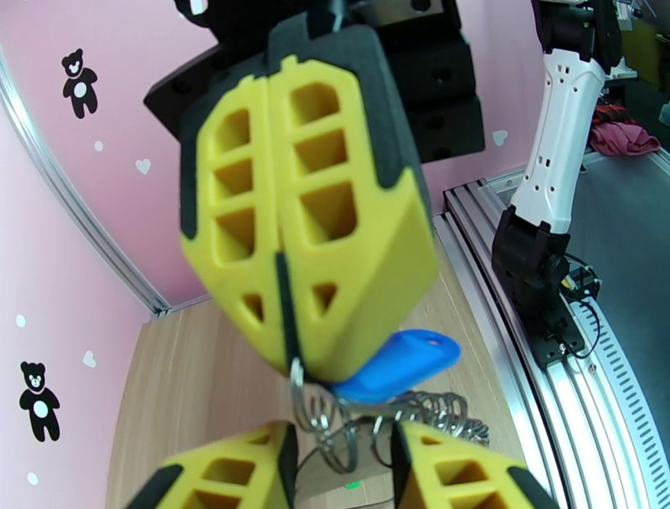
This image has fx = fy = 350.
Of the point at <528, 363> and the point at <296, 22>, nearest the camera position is the point at <296, 22>.
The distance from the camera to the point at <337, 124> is 62 mm.
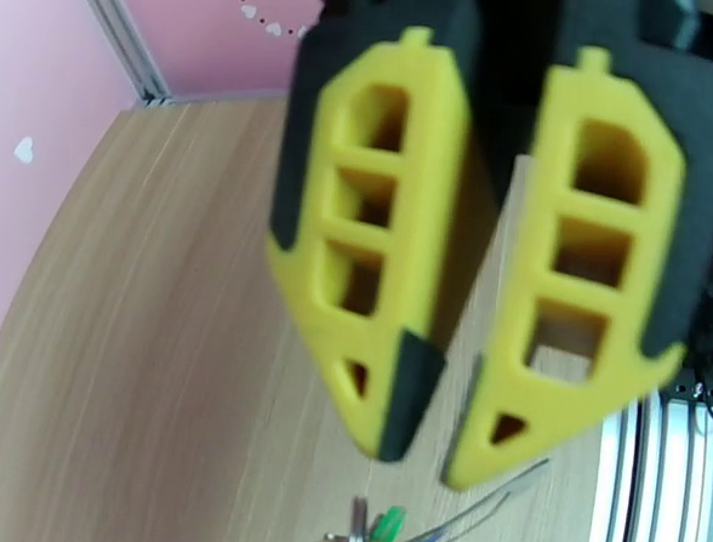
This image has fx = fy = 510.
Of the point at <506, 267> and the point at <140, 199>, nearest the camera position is the point at <506, 267>.
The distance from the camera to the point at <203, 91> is 778 mm.
